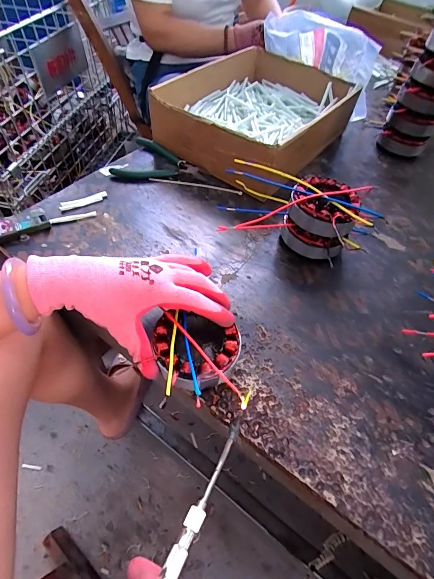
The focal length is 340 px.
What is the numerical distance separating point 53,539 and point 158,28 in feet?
3.816

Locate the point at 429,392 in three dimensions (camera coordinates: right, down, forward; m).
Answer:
(0.223, 0.108, 0.356)

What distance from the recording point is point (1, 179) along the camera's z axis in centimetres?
84.6

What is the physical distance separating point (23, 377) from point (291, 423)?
27.8 cm

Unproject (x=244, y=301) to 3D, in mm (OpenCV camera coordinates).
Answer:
(33, 14, 406)

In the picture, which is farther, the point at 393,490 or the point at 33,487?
the point at 33,487

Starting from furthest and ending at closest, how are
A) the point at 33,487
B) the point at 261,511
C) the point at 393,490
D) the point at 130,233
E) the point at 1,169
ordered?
the point at 1,169, the point at 33,487, the point at 261,511, the point at 130,233, the point at 393,490

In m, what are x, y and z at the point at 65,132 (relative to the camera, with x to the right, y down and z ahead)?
(-0.472, -0.489, 1.046)

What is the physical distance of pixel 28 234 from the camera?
0.439m

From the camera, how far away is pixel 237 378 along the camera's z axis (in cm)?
34.4

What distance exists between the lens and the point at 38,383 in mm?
427

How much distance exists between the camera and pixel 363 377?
1.179ft

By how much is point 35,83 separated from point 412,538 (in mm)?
1374

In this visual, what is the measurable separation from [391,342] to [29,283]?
0.378 m

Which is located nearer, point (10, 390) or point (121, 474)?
point (10, 390)

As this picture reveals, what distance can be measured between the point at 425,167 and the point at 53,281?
68.5 cm

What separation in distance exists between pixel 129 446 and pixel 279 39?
946 millimetres

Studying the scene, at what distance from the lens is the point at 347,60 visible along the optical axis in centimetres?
62.6

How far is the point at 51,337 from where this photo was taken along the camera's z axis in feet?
1.285

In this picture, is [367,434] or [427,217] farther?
[427,217]

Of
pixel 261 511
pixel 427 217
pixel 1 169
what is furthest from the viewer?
pixel 1 169

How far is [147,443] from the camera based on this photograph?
2.655 feet

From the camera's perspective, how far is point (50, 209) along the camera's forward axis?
470 millimetres
